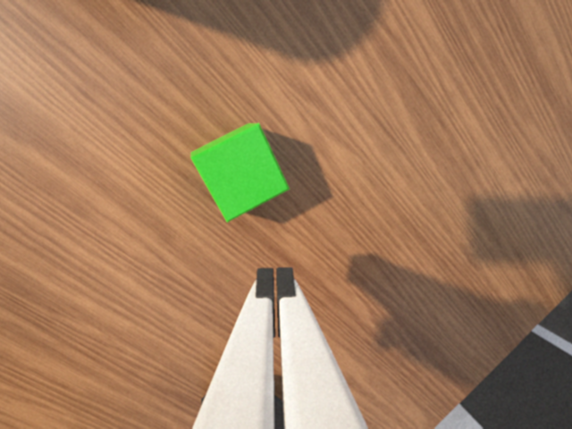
point column 166, row 76/point column 492, row 98 farther from lens = Point column 492, row 98
point column 55, row 385/the cube at pixel column 239, row 171 farther from lens = Point column 55, row 385
point column 433, row 43/point column 459, row 335 farther from lens = Point column 459, row 335
